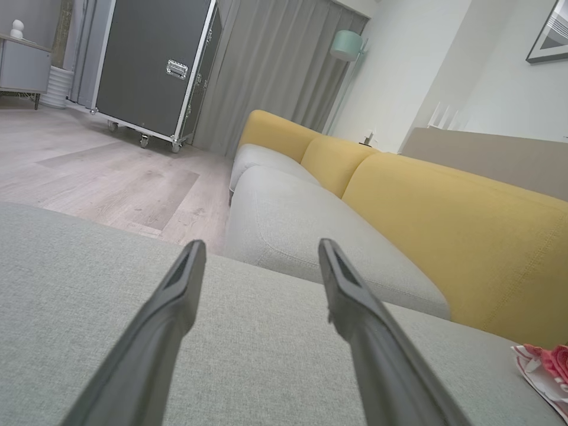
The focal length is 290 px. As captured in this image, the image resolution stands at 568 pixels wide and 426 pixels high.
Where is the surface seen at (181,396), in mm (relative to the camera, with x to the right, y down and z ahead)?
(-72, 129, 190)

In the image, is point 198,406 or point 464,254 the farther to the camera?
point 464,254

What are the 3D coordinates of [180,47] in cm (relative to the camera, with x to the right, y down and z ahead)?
(-80.1, -128.5, 221.6)

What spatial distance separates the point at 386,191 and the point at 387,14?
8.421 ft

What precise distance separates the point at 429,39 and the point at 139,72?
213.1cm

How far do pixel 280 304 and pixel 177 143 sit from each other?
7.996ft

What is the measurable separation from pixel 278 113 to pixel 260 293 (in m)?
3.497

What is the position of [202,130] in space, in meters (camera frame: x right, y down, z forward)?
(-1.001, -1.007, 3.503)

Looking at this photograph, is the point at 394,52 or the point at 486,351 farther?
the point at 394,52

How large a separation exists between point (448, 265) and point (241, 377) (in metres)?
0.833

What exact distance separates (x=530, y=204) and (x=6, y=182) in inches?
69.30

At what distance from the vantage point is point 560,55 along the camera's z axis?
1.392m

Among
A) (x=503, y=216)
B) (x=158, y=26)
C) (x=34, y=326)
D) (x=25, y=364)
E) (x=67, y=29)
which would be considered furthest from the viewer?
(x=67, y=29)

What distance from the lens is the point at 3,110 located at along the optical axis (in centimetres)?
189.5

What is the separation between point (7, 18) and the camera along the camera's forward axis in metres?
2.023

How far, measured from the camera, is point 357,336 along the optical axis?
0.249ft

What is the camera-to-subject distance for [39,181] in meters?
1.169

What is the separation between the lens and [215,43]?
2768 millimetres

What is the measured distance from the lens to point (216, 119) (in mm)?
3498

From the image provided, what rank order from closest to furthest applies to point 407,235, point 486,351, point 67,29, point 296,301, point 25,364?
point 25,364
point 296,301
point 486,351
point 407,235
point 67,29

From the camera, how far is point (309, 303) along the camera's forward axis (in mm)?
386

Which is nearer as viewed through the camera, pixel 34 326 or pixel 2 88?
pixel 34 326

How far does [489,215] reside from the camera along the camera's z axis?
83.2 cm
